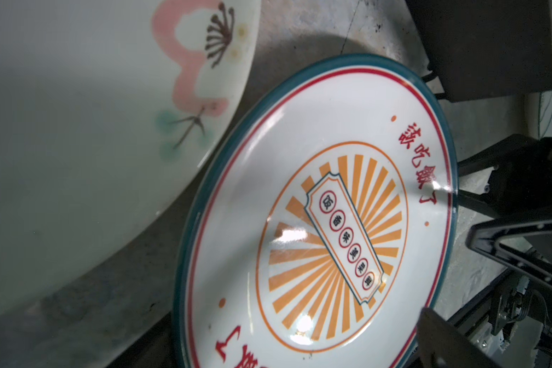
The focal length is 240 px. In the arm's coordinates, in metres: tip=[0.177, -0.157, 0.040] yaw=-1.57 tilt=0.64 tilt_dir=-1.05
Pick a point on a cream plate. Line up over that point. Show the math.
Cream plate: pixel (322, 223)
Spot straight below the gripper: (266, 281)
Offset right in the picture ≈ 0.036 m
Offset up in the picture ≈ 0.022 m
Picture right, in the arm's axes = (cos(yaw), sin(yaw)) = (cos(-1.57), sin(-1.57)) = (0.001, -1.000)
Picture up, in the arm's axes = (-sin(yaw), cos(yaw)) = (1.000, 0.001)
Move = offset right · picture right + offset up · picture up = 0.036 · (0.001, -1.000) + 0.022 · (1.000, 0.001) = (0.022, -0.036) m
Goal = tip + move = (0.177, -0.157) + (0.022, -0.036) = (0.199, -0.193) m
Distance to move = √(0.022² + (-0.036)²) = 0.042 m
Lined up to begin with (within 0.02 m)? 0.042 ≥ 0.02, so no
